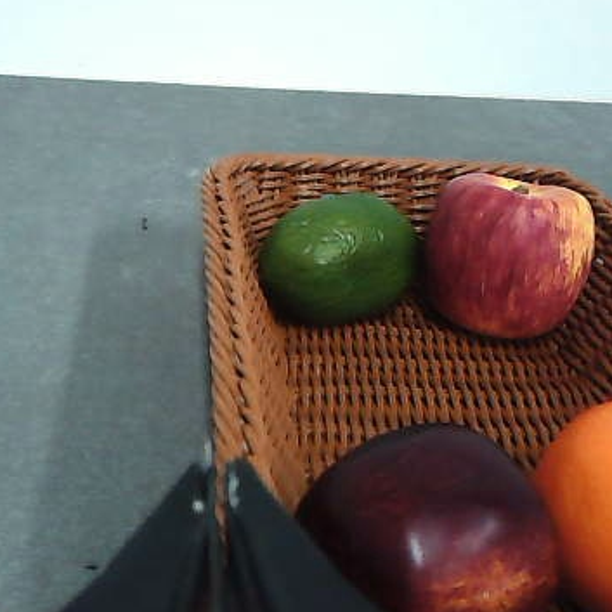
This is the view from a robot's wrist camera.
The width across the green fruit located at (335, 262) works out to 7.3 cm.
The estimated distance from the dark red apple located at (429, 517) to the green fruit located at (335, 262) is 15.7 cm.
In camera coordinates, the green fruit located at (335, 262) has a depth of 33.5 cm.
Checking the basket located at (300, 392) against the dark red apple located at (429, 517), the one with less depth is the dark red apple.
